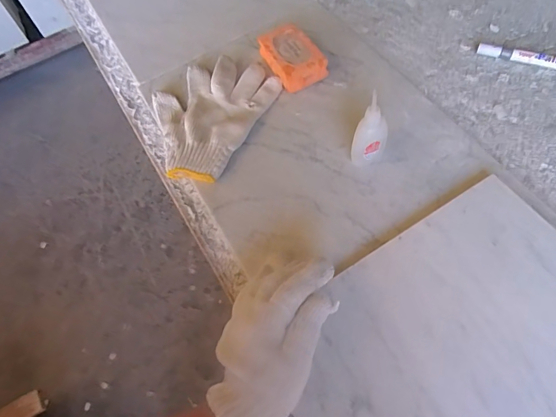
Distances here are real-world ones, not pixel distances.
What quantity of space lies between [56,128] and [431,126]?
1677mm

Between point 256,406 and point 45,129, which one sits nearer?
point 256,406

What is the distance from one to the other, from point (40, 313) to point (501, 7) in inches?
62.04

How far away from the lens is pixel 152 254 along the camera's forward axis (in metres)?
1.391

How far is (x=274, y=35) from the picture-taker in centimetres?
54.1

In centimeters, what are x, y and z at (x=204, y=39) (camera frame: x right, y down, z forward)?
(-11.0, -25.6, 60.6)

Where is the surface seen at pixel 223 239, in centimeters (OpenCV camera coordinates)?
(-6.0, 3.5, 44.5)

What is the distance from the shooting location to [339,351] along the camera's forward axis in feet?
1.151

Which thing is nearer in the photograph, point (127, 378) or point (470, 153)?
point (470, 153)

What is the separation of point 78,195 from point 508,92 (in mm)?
1450

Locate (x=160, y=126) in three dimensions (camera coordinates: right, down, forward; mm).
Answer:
(-156, -109, 531)

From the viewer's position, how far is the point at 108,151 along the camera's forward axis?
1545 millimetres

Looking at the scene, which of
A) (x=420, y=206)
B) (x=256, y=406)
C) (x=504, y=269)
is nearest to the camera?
(x=256, y=406)

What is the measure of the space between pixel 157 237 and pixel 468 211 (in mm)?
1188

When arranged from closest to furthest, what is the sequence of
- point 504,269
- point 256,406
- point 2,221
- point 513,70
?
point 256,406 < point 504,269 < point 513,70 < point 2,221

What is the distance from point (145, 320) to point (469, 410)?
116.7 cm

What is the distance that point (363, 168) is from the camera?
454 mm

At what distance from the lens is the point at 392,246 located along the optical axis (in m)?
0.393

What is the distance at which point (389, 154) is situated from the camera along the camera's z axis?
46.0 centimetres

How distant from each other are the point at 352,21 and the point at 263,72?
0.575ft

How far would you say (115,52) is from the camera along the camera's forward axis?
631mm

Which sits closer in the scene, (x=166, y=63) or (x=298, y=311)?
(x=298, y=311)

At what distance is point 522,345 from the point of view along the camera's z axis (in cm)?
33.6
